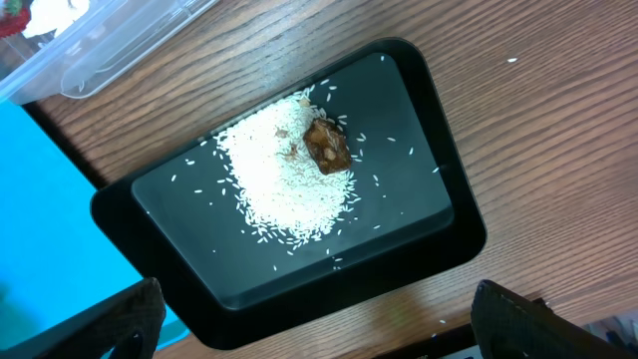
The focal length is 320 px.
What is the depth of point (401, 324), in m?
0.340
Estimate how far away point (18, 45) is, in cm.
23.0
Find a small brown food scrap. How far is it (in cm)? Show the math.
Location: (324, 139)
Edges: (315, 119), (338, 170)
Span in the image = sqrt((338 - 315)**2 + (170 - 119)**2) = 56 px
Real span ~ 4.3 cm
Distance = focal length * real span / span in the image = 320 * 4.3 / 56 = 24.6 cm
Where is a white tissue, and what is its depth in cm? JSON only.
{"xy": [50, 19], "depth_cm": 21.5}
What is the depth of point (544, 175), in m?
0.275
